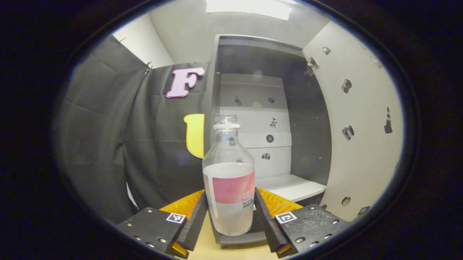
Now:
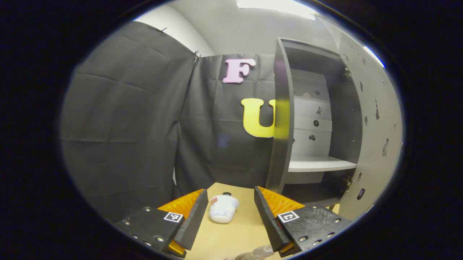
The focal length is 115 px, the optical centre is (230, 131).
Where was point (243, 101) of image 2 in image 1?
[185, 118]
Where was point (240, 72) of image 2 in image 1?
[186, 84]
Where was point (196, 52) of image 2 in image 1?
[148, 64]
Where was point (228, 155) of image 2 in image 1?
[175, 180]
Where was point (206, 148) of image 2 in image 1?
[153, 172]
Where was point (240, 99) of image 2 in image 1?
[183, 116]
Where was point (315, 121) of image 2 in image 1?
[269, 136]
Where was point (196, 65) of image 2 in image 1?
[145, 78]
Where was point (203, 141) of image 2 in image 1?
[148, 165]
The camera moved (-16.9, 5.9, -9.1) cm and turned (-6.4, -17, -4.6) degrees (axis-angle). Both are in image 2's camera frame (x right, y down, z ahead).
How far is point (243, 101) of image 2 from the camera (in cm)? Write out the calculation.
In image 1: (185, 118)
Lens distortion: too large to triangulate
Depth by eye: about 87.2 cm
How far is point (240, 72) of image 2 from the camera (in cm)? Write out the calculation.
In image 1: (186, 84)
Lens distortion: too large to triangulate
Depth by eye: about 92.8 cm
